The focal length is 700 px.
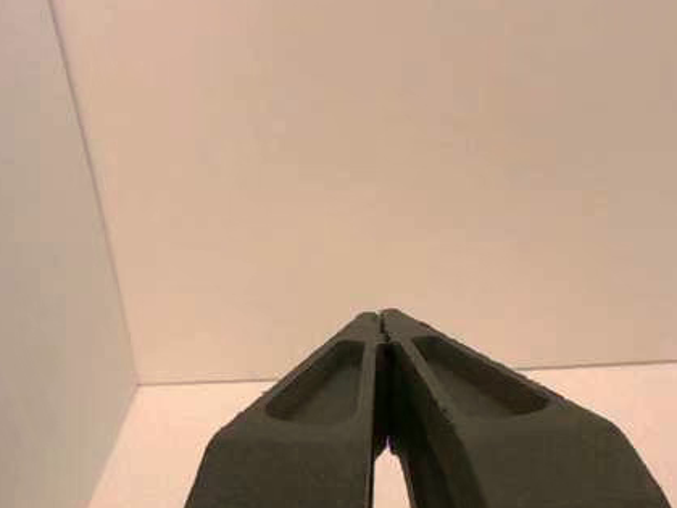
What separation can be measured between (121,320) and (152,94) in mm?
233

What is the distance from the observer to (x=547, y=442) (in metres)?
0.082

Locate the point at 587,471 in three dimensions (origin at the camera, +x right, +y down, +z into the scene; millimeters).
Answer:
(27, 23, 76)

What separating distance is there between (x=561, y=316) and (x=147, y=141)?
1.362ft

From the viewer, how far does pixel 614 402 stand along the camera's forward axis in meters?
0.650

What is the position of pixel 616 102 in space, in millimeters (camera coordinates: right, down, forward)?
(228, -125, 566)

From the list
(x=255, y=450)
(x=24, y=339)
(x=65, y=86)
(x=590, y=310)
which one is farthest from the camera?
(x=590, y=310)

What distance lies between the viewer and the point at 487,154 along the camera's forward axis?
1.940ft

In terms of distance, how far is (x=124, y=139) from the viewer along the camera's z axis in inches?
23.88

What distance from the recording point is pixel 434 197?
2.012 feet

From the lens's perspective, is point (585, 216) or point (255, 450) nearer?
point (255, 450)

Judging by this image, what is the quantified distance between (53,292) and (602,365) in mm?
511

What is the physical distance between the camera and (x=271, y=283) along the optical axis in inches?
26.17

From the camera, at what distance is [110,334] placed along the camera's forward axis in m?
0.662

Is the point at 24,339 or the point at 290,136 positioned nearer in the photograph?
the point at 24,339

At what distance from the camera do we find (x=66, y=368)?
1.888 ft

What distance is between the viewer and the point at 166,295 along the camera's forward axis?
680 millimetres

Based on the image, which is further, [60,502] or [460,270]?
[460,270]

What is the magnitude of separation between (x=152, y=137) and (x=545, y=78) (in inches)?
13.19

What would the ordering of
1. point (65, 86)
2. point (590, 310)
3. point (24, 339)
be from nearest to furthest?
point (24, 339) < point (65, 86) < point (590, 310)

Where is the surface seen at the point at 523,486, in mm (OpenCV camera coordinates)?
(19, 24, 74)

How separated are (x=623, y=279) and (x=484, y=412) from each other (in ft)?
1.986

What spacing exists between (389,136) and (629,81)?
0.198m
